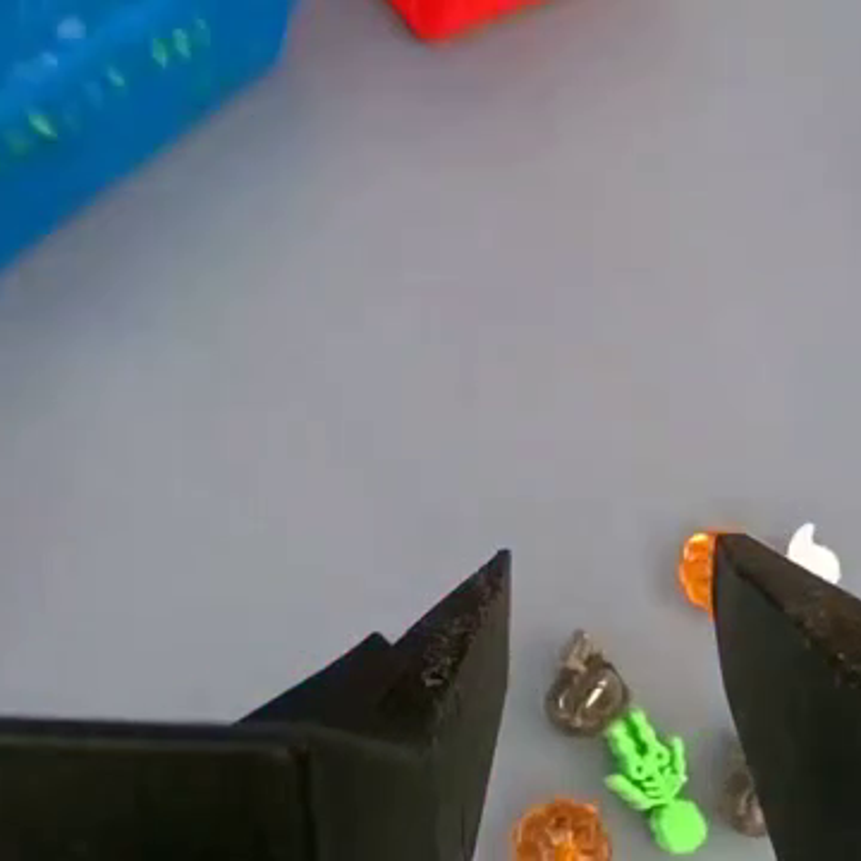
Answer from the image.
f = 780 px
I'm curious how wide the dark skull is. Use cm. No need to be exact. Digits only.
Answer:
2
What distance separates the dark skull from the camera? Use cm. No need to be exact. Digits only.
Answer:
19
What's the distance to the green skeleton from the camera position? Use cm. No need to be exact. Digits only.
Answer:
19
